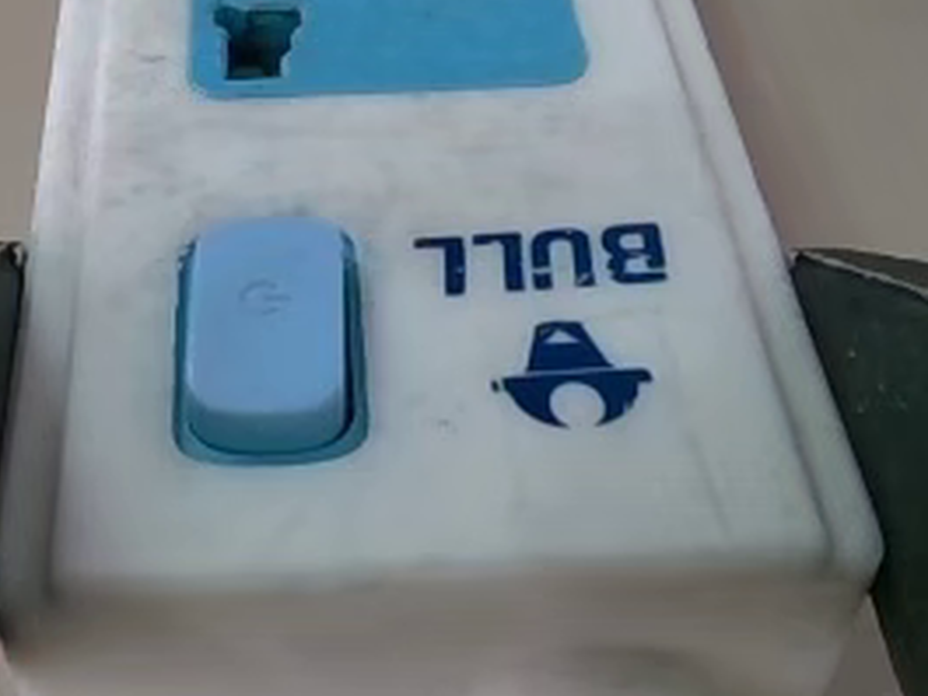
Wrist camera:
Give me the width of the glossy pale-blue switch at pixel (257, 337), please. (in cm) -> 1.2
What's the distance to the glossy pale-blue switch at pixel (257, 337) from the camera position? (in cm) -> 8.9
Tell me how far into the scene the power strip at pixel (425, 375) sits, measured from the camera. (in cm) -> 9.0
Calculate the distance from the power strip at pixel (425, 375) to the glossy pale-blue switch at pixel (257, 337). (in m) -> 0.011
